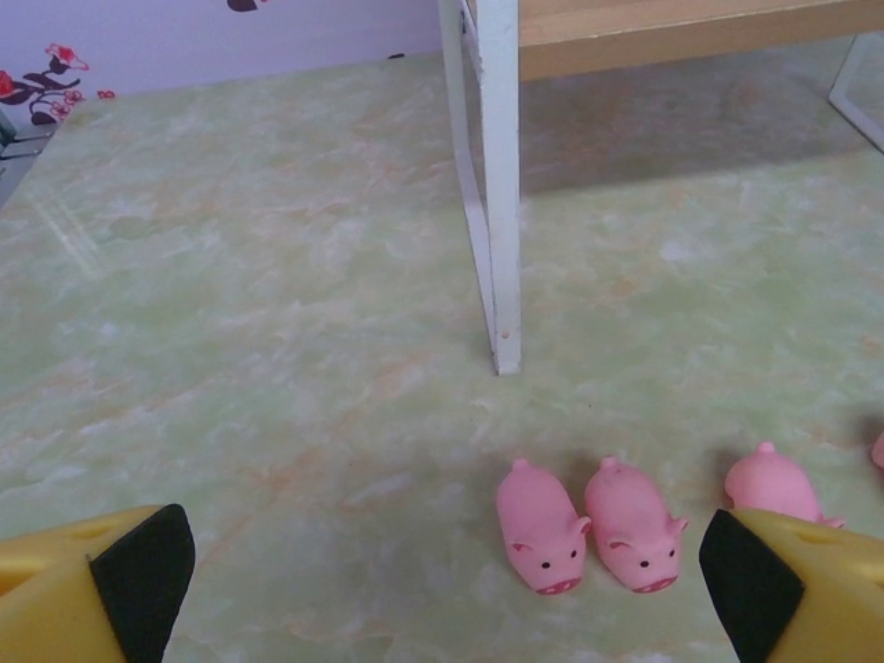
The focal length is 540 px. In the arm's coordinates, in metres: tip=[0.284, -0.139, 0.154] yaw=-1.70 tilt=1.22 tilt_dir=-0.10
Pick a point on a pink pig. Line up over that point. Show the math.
Pink pig: pixel (637, 532)
Going straight down, the gripper lands at: (474, 657)
Error right in the image ~ 0.062 m
Error up in the image ~ 0.035 m
Image right, in the arm's axes = (cos(yaw), sin(yaw)) = (cos(-1.70), sin(-1.70)) = (-0.129, -0.992)
Image up, in the arm's axes = (-sin(yaw), cos(yaw)) = (0.992, -0.129)
Move = error right * image right + error up * image up = 0.062 * (-0.129, -0.992) + 0.035 * (0.992, -0.129) = (0.027, -0.066) m
New position = tip + move = (0.284, -0.139) + (0.027, -0.066) = (0.311, -0.205) m
Distance to move = sqrt(0.027**2 + (-0.066)**2) = 0.071 m
Lined up before the move (within 0.02 m)? 0.071 >= 0.02, so no
